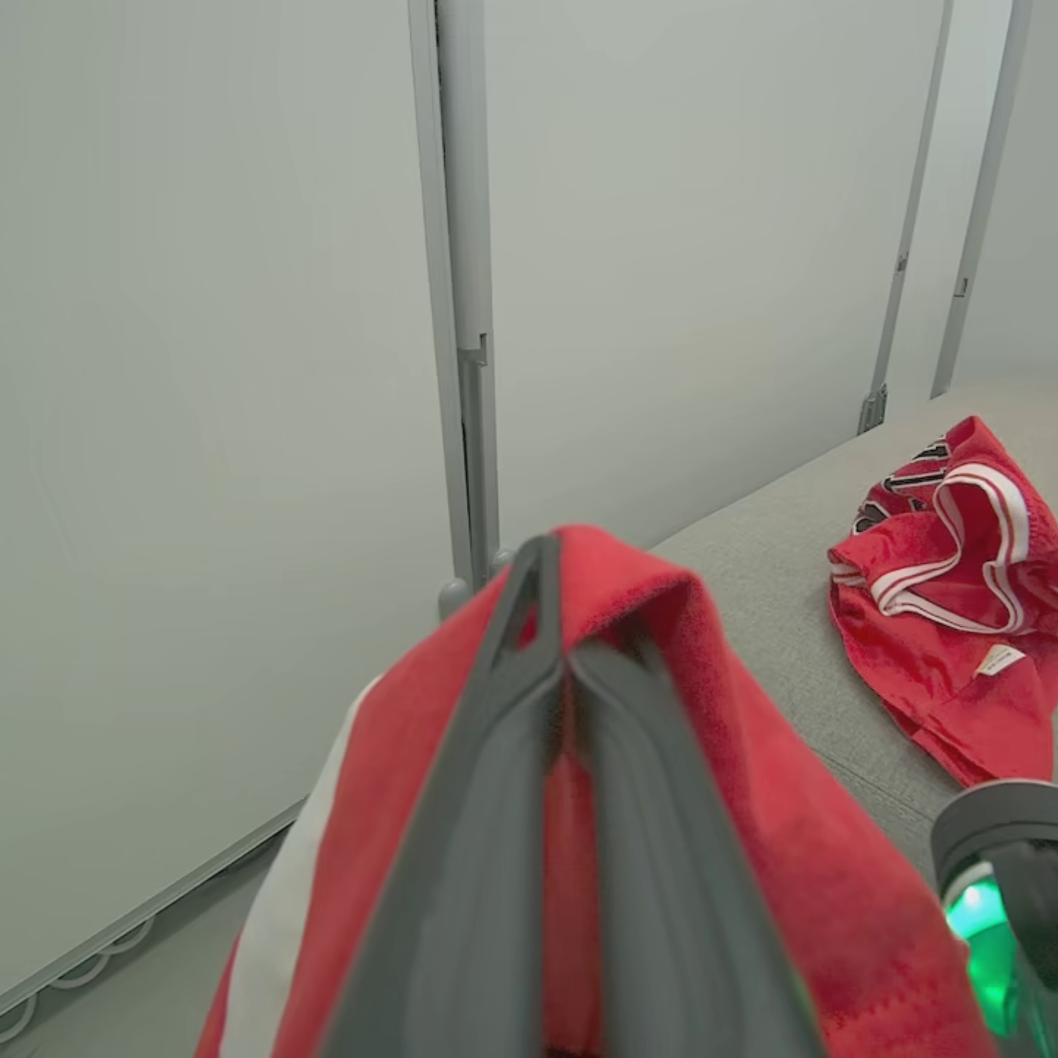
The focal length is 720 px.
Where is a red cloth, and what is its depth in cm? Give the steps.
Pixel: (961, 589)
Edges: (877, 484), (1050, 723)
Span in pixels = √((1050 − 877)² + (723 − 484)²) = 295 px
Actual span ≈ 20.7 cm
Distance from the camera = focal length × actual span ÷ span in pixels = 720 × 20.7 ÷ 295 = 50.5 cm
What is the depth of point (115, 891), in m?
0.595
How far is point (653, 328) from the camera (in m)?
0.919
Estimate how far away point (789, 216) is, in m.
1.072
